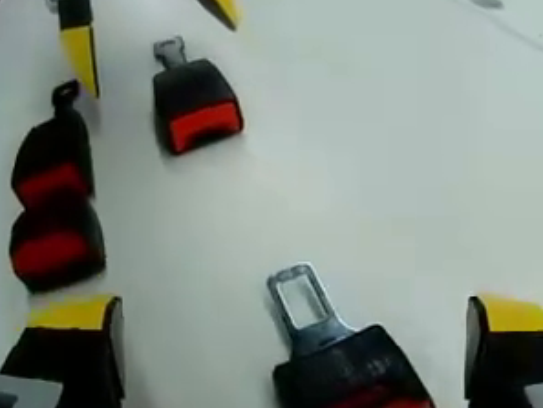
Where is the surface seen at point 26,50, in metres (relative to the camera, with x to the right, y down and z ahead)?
(-0.299, -0.171, 0.372)

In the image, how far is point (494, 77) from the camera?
0.797ft

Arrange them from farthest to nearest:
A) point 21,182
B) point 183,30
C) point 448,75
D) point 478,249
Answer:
1. point 183,30
2. point 448,75
3. point 21,182
4. point 478,249

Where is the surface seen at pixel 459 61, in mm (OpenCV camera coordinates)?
(147, -106, 260)

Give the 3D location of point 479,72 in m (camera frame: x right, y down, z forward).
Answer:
(0.158, -0.093, 0.248)

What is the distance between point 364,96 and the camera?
245 mm

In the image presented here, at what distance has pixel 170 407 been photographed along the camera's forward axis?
14.0 cm

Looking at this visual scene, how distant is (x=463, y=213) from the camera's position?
18.0 cm

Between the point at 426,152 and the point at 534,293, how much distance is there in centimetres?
10.1

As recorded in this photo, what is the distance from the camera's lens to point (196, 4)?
1.229 ft

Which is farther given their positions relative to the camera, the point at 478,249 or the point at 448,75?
the point at 448,75

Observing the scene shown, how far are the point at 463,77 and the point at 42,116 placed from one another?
1.095 feet

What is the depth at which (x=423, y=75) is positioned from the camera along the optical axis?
0.252m

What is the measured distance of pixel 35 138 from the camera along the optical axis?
20.9 cm

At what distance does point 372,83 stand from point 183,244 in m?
0.166

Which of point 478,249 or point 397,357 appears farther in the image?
point 478,249

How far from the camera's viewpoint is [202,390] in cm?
14.3

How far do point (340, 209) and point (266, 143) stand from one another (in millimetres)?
65

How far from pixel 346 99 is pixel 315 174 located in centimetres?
6.9

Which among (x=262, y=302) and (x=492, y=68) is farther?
(x=492, y=68)

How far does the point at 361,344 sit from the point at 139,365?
93 millimetres

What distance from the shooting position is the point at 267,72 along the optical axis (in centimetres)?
27.3

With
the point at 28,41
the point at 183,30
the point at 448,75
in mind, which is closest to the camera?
the point at 448,75
